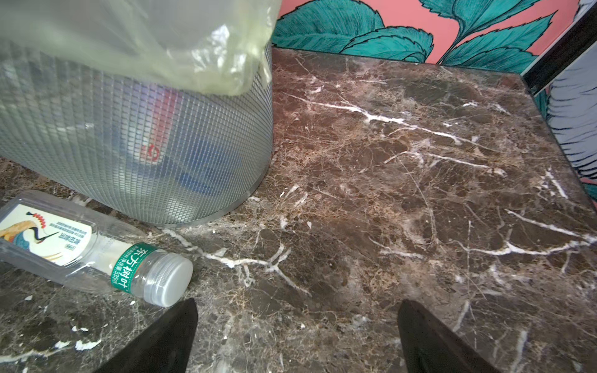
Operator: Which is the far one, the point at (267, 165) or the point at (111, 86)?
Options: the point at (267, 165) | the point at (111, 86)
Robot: the point at (267, 165)
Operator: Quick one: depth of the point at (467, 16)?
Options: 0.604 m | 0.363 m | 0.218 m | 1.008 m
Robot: 0.363 m
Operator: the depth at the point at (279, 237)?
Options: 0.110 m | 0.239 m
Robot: 0.239 m
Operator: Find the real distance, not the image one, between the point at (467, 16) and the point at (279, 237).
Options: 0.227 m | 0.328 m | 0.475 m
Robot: 0.475 m
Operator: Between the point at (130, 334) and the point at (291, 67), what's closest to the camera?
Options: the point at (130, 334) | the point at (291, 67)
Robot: the point at (130, 334)
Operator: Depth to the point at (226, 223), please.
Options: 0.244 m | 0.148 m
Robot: 0.244 m
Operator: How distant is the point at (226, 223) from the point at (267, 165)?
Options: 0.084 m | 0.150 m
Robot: 0.084 m
